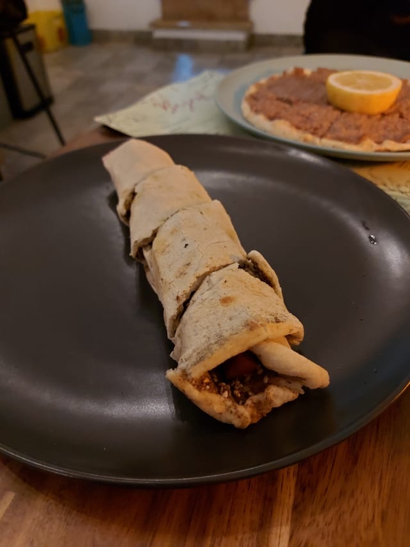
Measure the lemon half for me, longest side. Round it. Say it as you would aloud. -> five centimetres
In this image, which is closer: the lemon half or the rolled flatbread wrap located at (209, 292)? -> the rolled flatbread wrap
